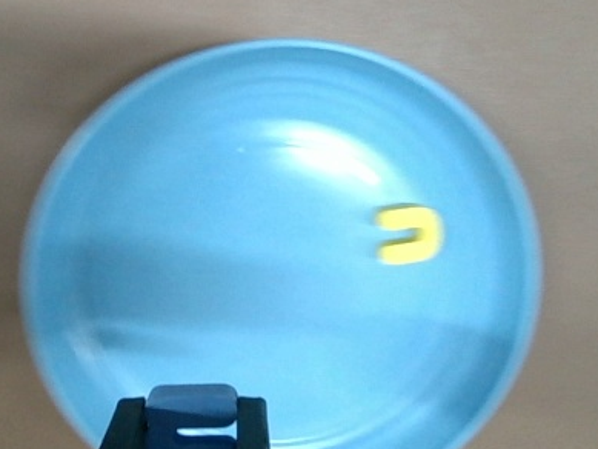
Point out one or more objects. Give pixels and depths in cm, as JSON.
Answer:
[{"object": "small blue letter", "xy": [194, 445], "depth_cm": 14.0}, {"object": "sky blue plate", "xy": [259, 303], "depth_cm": 25.0}]

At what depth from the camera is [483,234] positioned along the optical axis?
0.248 meters

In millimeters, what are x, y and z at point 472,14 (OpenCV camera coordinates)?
(67, -82, 237)

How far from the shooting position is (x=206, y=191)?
236mm

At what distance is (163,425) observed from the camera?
141 millimetres

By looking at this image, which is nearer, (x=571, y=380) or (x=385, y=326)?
(x=385, y=326)

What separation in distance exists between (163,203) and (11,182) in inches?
2.49

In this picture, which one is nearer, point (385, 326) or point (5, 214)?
point (5, 214)

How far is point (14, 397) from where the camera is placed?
0.253 meters

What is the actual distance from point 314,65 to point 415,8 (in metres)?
0.050

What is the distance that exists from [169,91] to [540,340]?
0.635ft

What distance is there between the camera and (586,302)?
0.274m

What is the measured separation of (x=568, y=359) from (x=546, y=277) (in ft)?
0.135

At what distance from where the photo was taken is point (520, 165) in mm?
255

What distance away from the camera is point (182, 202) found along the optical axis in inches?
9.27

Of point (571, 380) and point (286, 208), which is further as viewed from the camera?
point (571, 380)

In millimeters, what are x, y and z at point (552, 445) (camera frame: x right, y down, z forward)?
(116, 102, 291)

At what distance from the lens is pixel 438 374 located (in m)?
0.262
